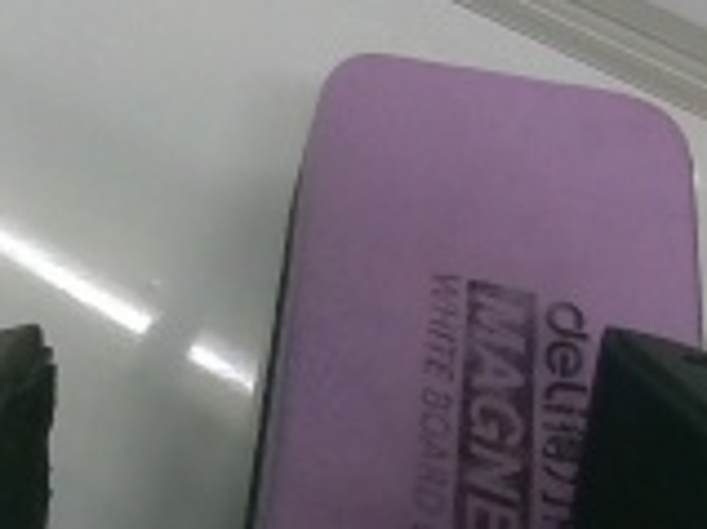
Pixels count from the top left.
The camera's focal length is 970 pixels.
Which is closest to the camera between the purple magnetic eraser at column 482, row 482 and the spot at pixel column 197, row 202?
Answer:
The purple magnetic eraser at column 482, row 482.
